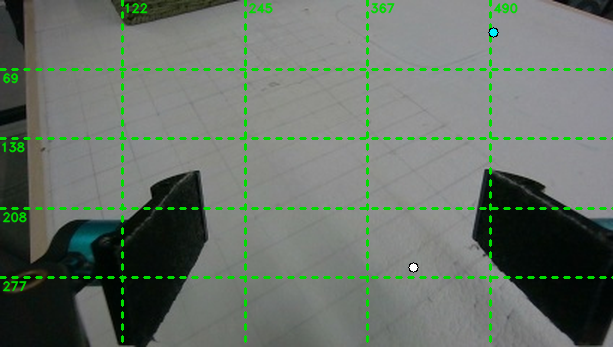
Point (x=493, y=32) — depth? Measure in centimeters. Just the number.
30.9
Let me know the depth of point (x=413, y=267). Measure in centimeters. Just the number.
14.9
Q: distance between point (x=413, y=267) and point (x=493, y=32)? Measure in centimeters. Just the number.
28.0
